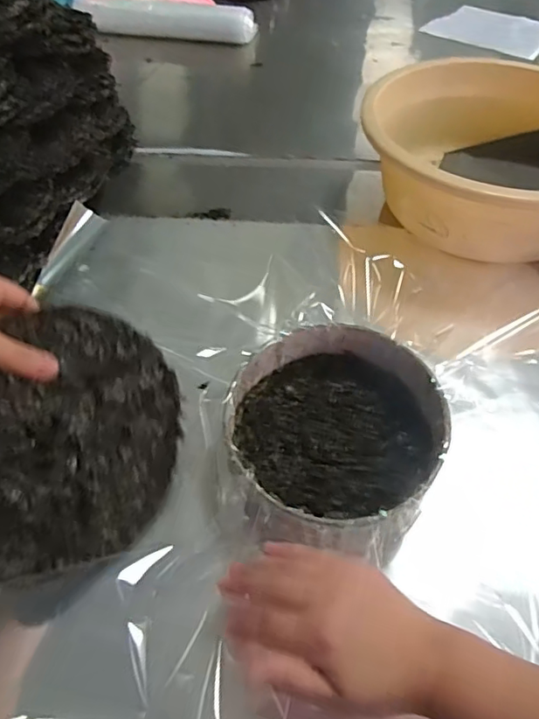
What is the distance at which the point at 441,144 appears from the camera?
817 millimetres

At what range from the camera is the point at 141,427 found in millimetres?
490

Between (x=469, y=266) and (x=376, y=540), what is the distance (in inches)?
15.91

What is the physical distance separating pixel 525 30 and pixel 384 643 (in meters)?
1.300

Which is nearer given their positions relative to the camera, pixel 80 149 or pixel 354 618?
pixel 354 618

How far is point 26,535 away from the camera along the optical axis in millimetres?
445

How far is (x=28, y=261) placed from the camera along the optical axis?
0.644 metres

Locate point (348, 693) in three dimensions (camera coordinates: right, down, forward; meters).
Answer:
(0.049, 0.200, 0.358)

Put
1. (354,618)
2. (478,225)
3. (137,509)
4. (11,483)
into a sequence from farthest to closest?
(478,225) → (137,509) → (11,483) → (354,618)

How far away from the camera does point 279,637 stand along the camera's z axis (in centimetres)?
37.3

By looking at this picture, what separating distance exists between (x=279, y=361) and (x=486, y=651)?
0.972ft

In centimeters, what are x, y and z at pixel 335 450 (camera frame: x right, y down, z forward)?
(6.2, 8.3, 52.7)

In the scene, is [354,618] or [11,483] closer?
[354,618]

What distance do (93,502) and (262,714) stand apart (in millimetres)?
212

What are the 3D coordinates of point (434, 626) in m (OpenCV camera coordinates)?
(0.106, 0.168, 0.367)

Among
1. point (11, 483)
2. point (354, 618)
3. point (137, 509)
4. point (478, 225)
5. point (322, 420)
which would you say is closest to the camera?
point (354, 618)

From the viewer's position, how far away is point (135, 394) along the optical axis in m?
0.486

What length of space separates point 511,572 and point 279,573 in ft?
0.700

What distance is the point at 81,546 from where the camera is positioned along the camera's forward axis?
18.32 inches

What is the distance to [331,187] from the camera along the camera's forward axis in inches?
31.00

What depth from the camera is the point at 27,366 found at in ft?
1.401

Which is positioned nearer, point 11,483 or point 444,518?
point 11,483

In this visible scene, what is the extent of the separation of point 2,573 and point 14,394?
5.05 inches
